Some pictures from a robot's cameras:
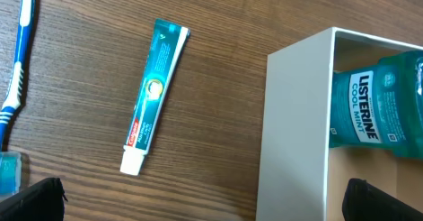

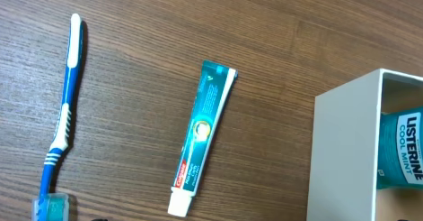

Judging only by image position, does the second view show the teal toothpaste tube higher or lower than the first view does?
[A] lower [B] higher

A

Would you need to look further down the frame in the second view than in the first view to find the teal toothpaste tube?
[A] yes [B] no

A

